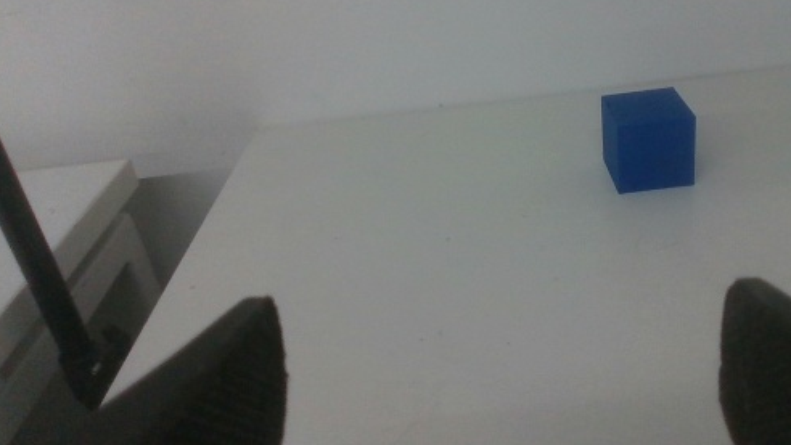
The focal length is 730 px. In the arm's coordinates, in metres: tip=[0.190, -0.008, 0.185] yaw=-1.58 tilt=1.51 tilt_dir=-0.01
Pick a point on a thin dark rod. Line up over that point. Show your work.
Thin dark rod: at (26, 244)
Spot straight below the gripper: below the picture
Gap right in the picture ≈ -0.302 m
Gap up in the picture ≈ 0.292 m
Picture right, in the arm's axes = (cos(yaw), sin(yaw)) = (cos(-1.58), sin(-1.58)) = (-0.009, -1.000)
Picture up, in the arm's axes = (-sin(yaw), cos(yaw)) = (1.000, -0.009)
Move = gap right · picture right + gap up · picture up = -0.302 · (-0.009, -1.000) + 0.292 · (1.000, -0.009) = (0.295, 0.299) m
New position = tip + move = (0.190, -0.008) + (0.295, 0.299) = (0.485, 0.291) m
Length of the move = √(0.295² + 0.299²) = 0.420 m
Lined up already (within 0.02 m)? 0.420 ≥ 0.02, so no
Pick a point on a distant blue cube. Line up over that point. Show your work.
Distant blue cube: at (645, 140)
Spot straight below the gripper: below the picture
Gap right in the picture ≈ 0.087 m
Gap up in the picture ≈ 0.329 m
Picture right, in the arm's axes = (cos(yaw), sin(yaw)) = (cos(-1.58), sin(-1.58)) = (-0.009, -1.000)
Picture up, in the arm's axes = (-sin(yaw), cos(yaw)) = (1.000, -0.009)
Move = gap right · picture right + gap up · picture up = 0.087 · (-0.009, -1.000) + 0.329 · (1.000, -0.009) = (0.328, -0.090) m
New position = tip + move = (0.190, -0.008) + (0.328, -0.090) = (0.518, -0.098) m
Length of the move = √(0.328² + (-0.090)²) = 0.340 m
Lined up already (within 0.02 m)? 0.340 ≥ 0.02, so no
